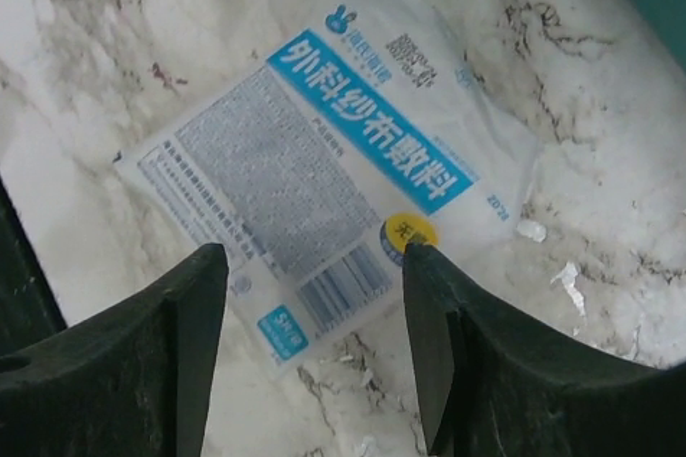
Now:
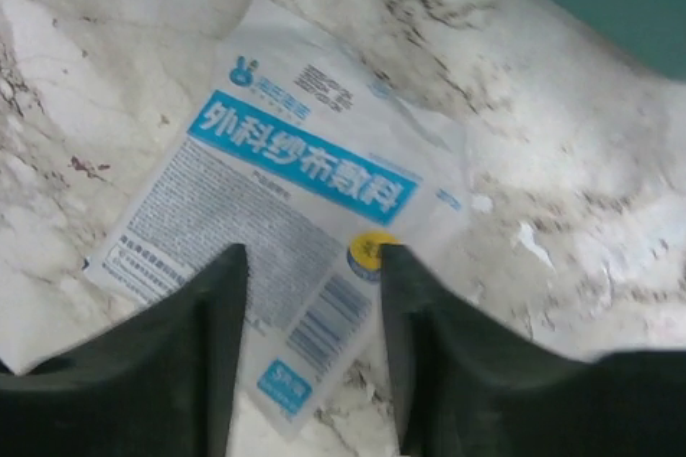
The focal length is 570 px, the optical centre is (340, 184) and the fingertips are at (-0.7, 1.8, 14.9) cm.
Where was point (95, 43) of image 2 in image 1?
out of view
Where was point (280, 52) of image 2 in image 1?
[381, 13]
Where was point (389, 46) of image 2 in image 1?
[495, 51]
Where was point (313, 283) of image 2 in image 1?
[339, 245]
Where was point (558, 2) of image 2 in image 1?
[676, 58]
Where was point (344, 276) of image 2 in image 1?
[372, 248]
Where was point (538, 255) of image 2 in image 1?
[573, 299]
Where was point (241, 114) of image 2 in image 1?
[323, 59]
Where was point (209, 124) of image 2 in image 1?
[290, 59]
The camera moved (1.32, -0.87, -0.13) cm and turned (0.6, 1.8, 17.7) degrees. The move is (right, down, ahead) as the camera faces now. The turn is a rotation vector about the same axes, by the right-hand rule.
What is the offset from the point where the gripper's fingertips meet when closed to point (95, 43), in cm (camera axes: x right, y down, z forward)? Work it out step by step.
In image 1: out of view, so can't triangulate
Depth by eye ≈ 19.5 cm
Right of the camera = (x − centre x) × depth ÷ focal length = (95 − 340) × 19.5 ÷ 570 = -8.4 cm
Down from the camera = (y − centre y) × depth ÷ focal length = (43 − 184) × 19.5 ÷ 570 = -4.8 cm
From the fingertips = (right, down, depth) − fingertips = (-8.4, -4.8, 19.5) − (-0.7, 1.8, 14.9) = (-7.7, -6.6, 4.6) cm
If I closed now, would that point be between the fingertips? no
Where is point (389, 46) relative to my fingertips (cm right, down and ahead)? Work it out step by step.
In image 1: (495, 51)
Lens distortion: small
Corrected for the turn = (495, 51) rotated by (-0.6, -1.8, -17.7) degrees = (430, 20)
Parallax in x = 430 − 389 = 41 px
Pixels from centre = 430 − 340 = 90 px
Depth = (focal length × move right − pixels from centre × move ahead) ÷ parallax = (570 × 1.32 − 90 × (-0.13)) ÷ 41 = (752.4 − (-11.7)) ÷ 41 = 764.1 ÷ 41 = 18.6 cm
Right of the camera = (x − centre x) × depth ÷ focal length = (389 − 340) × 18.6 ÷ 570 = 1.6 cm
Down from the camera = (y − centre y) × depth ÷ focal length = (46 − 184) × 18.6 ÷ 570 = -4.5 cm
From the fingertips = (right, down, depth) − fingertips = (1.6, -4.5, 18.6) − (-0.7, 1.8, 14.9) = (2.3, -6.3, 3.7) cm
If I closed now, would that point be between the fingertips? no
